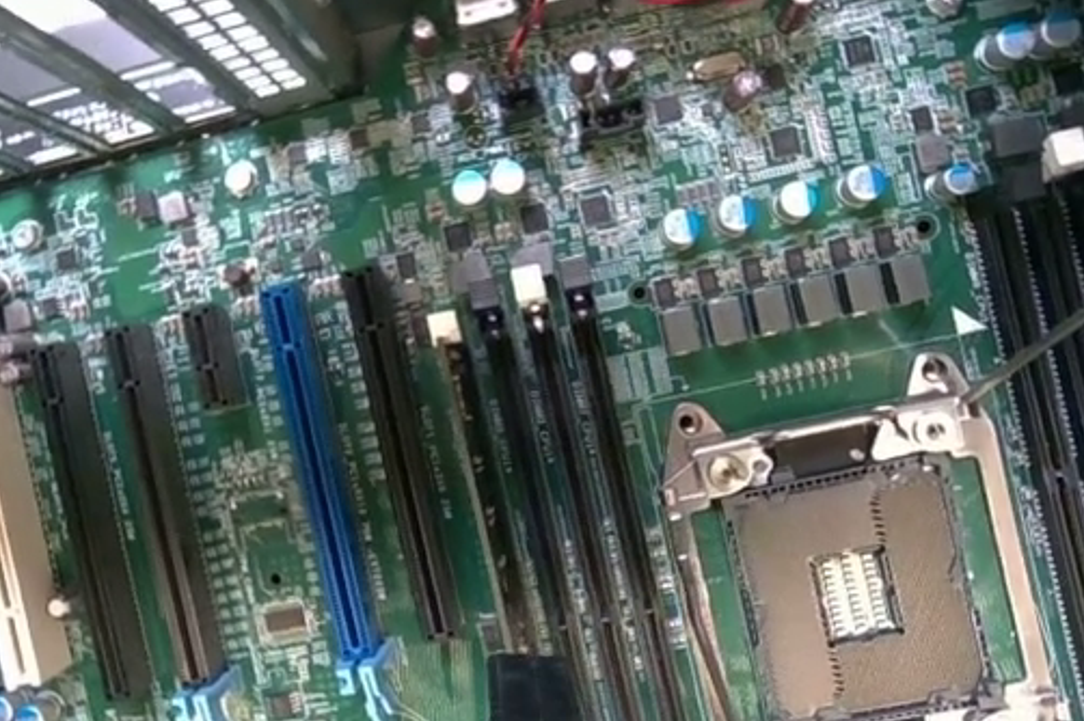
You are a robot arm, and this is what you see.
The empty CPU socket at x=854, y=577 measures 4.8 centimeters across.
